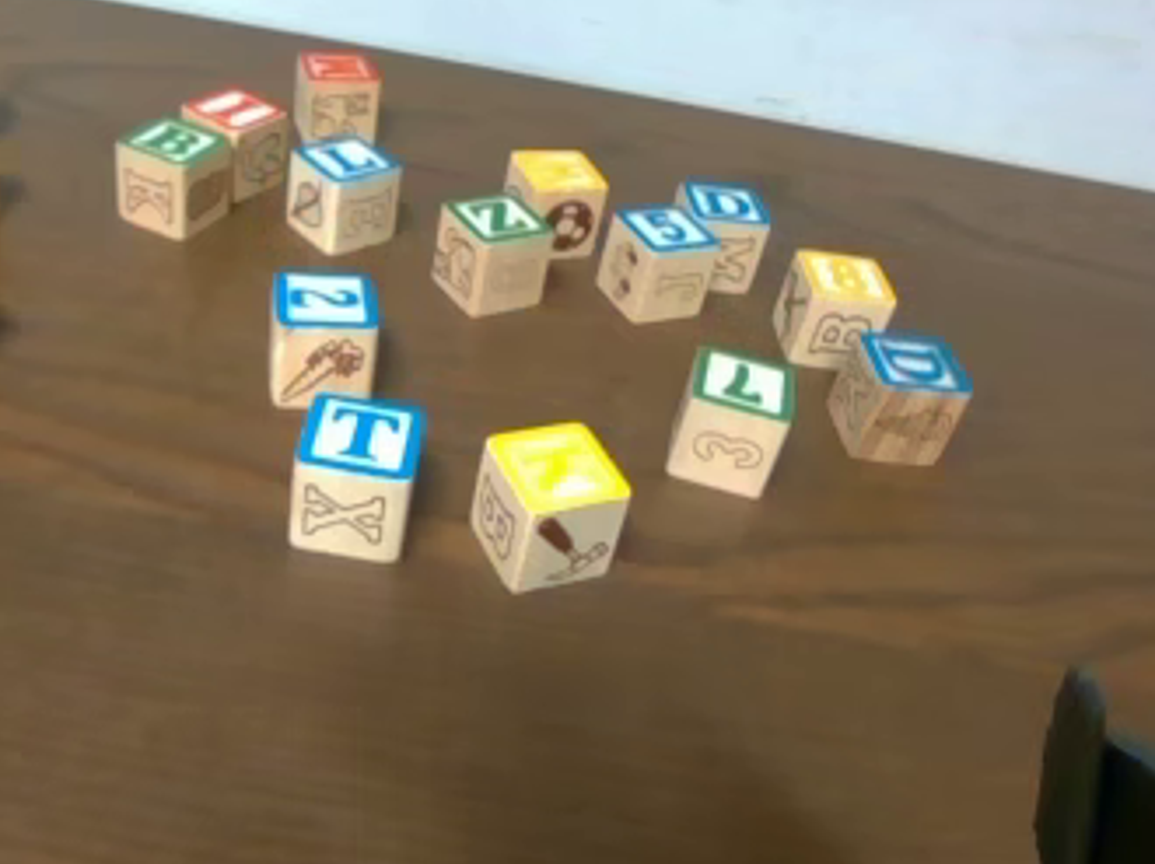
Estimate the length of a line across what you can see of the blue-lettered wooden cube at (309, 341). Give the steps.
True span ≈ 3.0 cm
Endpoints: (271, 341), (376, 341)
Span in pixels = 376 − 271 = 105 px
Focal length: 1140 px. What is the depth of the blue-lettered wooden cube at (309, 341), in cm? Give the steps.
Depth = focal length × true span / span in pixels = 1140 × 3.0 / 105 = 32.6 cm
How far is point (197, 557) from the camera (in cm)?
29.1
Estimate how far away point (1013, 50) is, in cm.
53.3
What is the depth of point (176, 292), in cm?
38.2
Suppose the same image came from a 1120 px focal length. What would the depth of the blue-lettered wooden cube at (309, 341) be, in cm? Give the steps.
Depth = focal length × true span / span in pixels = 1120 × 3.0 / 105 = 32.0 cm
